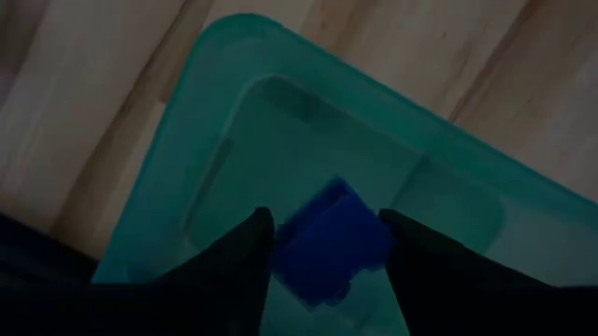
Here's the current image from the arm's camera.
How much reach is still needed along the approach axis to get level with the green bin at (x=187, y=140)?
Roughly 6.4 cm ahead of the tips.
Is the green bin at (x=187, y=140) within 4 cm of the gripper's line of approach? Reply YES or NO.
NO
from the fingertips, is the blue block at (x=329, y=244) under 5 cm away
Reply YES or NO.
YES
